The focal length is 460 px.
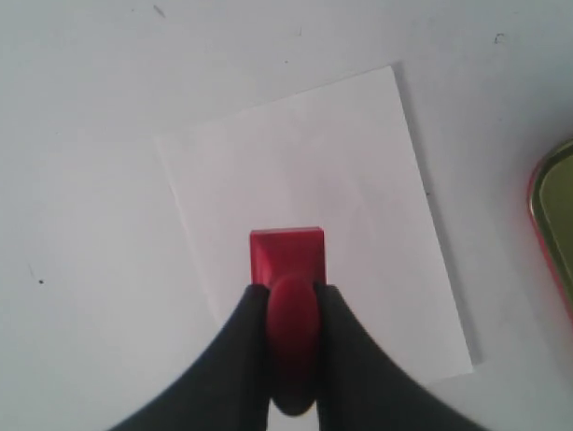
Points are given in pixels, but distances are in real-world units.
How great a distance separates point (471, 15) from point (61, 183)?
0.623 feet

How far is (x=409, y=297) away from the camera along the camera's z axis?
0.210 m

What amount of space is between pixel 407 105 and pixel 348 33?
0.040 m

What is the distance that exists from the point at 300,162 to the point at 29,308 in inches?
5.25

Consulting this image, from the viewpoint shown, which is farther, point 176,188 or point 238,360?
point 176,188

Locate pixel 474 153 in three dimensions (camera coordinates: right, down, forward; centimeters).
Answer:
(8.3, -2.7, 20.4)

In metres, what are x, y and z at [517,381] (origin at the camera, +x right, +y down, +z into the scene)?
(0.107, 0.076, 0.218)

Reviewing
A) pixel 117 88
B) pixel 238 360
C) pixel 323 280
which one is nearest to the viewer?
pixel 238 360

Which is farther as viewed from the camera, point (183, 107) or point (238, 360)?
point (183, 107)

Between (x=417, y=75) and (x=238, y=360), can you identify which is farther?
(x=417, y=75)

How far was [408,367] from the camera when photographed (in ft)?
0.702

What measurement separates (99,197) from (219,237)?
5.4 centimetres

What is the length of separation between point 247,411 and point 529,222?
0.600 feet

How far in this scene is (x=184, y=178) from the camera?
199mm

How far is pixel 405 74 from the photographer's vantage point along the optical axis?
0.198m

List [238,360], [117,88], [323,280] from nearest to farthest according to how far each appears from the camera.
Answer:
[238,360] < [323,280] < [117,88]

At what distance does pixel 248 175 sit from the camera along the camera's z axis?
0.200m

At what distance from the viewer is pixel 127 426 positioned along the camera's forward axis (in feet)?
0.208

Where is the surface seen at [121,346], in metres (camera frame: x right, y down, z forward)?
(-0.072, 0.057, 0.206)

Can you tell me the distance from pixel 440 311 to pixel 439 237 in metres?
0.034

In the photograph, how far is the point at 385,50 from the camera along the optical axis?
0.197 metres

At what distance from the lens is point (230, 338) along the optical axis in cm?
9.0

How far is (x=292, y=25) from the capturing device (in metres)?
0.194
